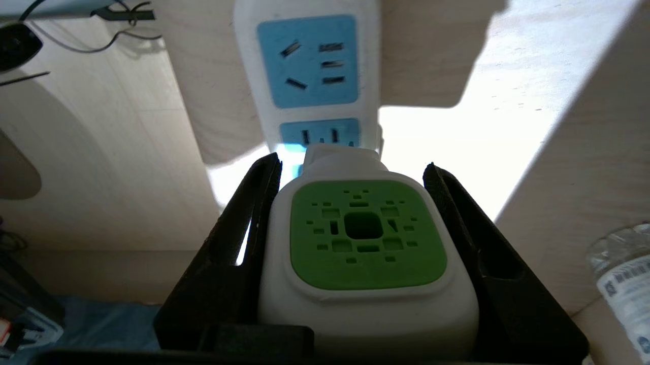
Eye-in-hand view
Operator: Looking at this photo, is point (x=422, y=270) farther from the camera than point (x=79, y=111)? (yes/no)
Robot: no
Operator: How far into the scene is the power strip near (x=309, y=61), counting from the camera in cm? Roughly is fine. Just the number.
Robot: 13
Operator: Give me the range from the camera to point (x=557, y=109). I need it in cm. Roughly is fine. Just the number.
Robot: 17
Operator: Point (x=91, y=32) — depth in cm? Roughly is fine. Just the number.
Robot: 98
